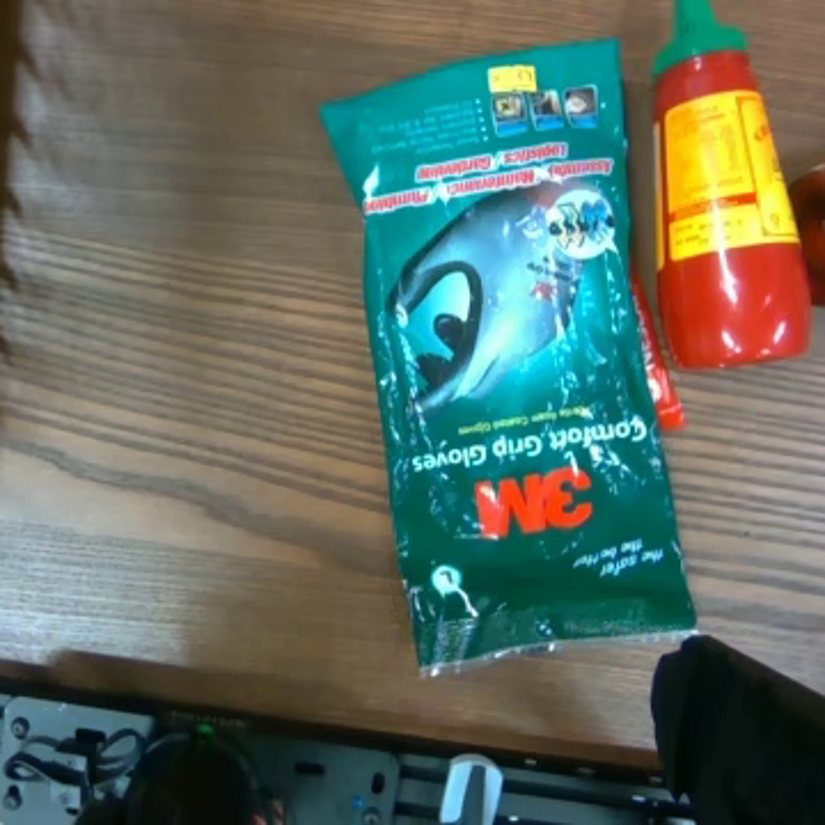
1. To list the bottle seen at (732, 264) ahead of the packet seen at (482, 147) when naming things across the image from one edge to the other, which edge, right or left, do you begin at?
right
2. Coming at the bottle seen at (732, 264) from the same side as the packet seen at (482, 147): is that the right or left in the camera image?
left
